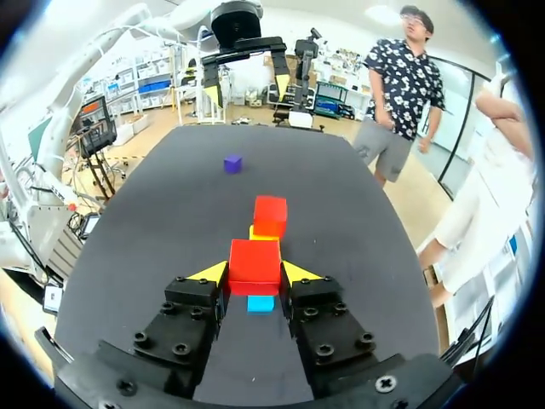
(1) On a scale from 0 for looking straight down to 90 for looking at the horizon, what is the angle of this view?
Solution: 46°
